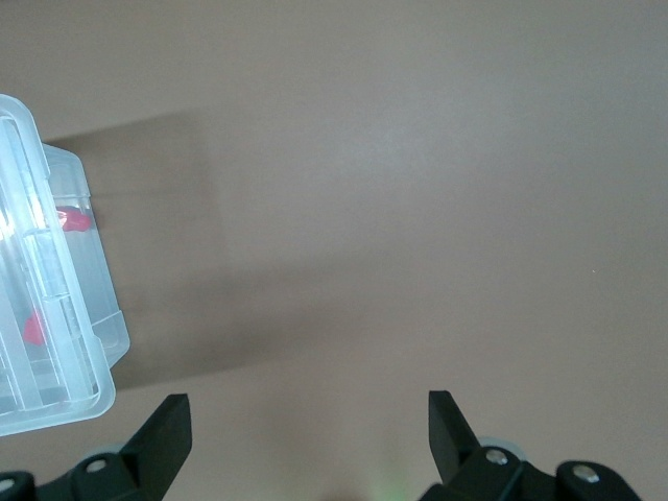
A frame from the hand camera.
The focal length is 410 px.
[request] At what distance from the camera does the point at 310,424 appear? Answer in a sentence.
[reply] The depth at the point at 310,424 is 68.9 cm.
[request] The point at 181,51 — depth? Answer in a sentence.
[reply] The camera sees the point at 181,51 at a depth of 60.6 cm.
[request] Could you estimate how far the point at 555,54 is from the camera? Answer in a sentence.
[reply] In this image, the depth of the point at 555,54 is roughly 59.3 cm.
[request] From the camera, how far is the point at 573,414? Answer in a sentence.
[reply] From where the picture was taken, the point at 573,414 is about 67.6 cm away.
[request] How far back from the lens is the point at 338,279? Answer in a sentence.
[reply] The point at 338,279 sits 65.2 cm from the camera.
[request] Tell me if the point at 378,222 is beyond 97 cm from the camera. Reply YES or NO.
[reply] NO.
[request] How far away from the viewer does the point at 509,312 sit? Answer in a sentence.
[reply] The depth at the point at 509,312 is 65.2 cm.
